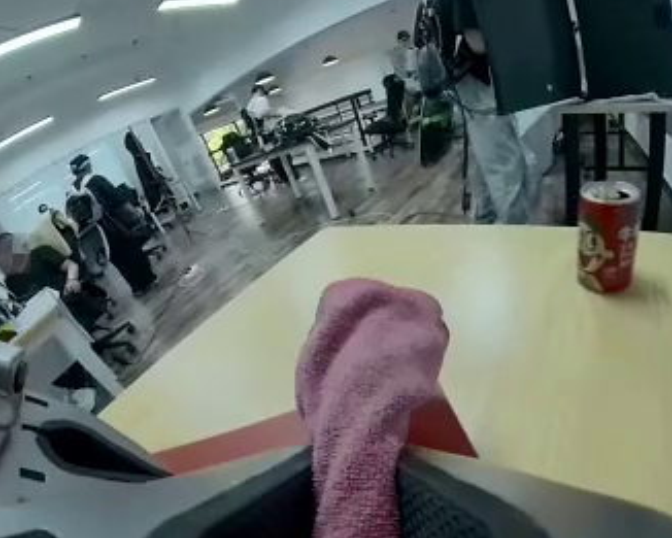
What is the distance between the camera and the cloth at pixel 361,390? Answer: approx. 9.5 cm
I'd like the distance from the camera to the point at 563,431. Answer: approx. 14.7 cm
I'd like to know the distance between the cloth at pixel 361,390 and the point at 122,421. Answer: approx. 37.1 cm
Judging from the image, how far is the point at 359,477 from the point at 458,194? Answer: approx. 260.4 cm
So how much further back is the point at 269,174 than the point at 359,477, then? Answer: approx. 463.7 cm
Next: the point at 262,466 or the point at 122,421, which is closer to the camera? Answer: the point at 262,466
